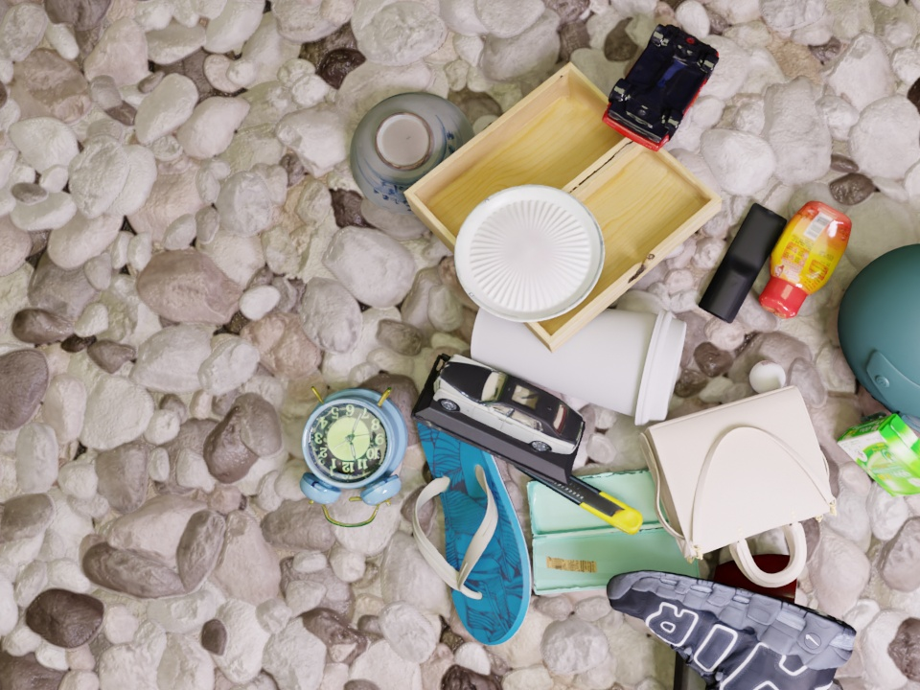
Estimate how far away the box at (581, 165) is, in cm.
96.6
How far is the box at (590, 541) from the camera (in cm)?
100.0
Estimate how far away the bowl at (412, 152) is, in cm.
101.6
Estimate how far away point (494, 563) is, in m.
0.949
